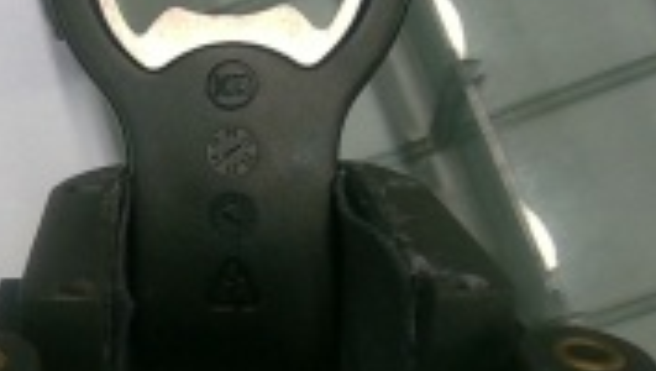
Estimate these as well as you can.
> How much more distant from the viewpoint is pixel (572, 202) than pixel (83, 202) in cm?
10.0 cm
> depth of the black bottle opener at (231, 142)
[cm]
9.0 cm
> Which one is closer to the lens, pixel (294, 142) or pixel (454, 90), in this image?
Pixel (294, 142)
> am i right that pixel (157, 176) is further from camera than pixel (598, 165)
No
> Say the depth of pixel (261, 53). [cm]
9.0 cm
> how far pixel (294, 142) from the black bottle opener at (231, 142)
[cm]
0.7 cm
